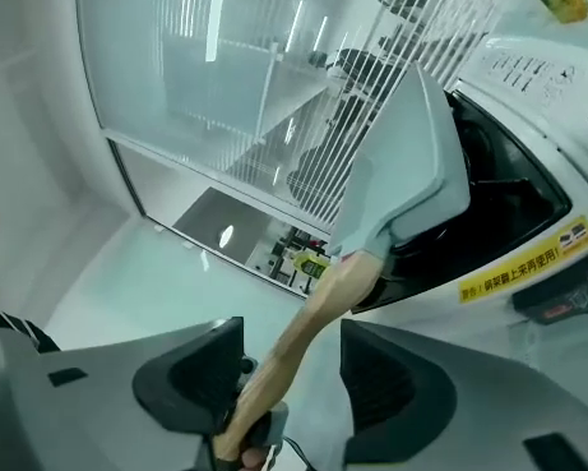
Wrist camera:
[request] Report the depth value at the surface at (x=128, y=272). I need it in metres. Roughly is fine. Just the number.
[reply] 1.27
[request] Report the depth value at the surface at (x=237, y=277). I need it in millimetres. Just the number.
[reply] 1526
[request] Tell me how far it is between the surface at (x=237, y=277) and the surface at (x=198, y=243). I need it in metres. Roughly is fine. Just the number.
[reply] 0.47
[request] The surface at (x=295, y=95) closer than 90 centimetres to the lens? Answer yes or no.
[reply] yes
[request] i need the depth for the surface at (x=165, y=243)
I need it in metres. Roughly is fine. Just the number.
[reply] 1.48
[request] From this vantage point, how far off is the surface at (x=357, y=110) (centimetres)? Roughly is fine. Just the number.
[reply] 45
